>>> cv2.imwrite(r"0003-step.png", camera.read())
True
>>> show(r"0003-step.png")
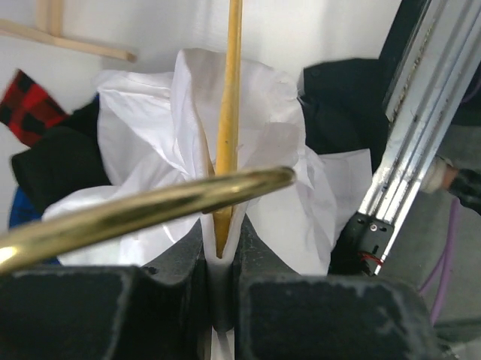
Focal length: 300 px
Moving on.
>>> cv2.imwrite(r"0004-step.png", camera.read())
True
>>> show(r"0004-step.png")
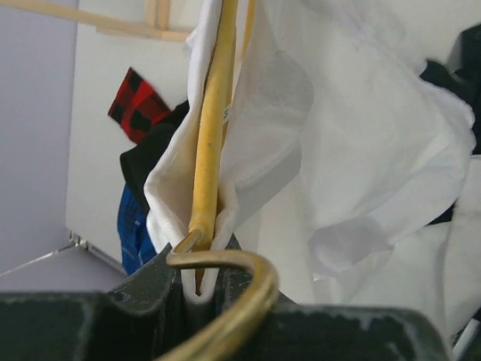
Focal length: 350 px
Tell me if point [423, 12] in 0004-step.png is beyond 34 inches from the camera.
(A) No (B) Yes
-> A
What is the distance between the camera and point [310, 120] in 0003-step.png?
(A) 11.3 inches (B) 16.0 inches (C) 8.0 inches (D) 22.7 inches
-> B
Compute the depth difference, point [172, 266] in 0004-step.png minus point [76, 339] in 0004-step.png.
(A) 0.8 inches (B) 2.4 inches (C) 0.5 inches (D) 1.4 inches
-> B
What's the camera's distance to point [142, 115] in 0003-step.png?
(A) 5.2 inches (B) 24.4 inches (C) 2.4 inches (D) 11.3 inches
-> D
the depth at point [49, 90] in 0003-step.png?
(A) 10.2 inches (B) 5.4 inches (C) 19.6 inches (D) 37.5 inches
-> C
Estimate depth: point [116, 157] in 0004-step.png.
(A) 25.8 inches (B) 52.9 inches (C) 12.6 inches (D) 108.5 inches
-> A
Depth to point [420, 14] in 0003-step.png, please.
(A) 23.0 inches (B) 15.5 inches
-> B
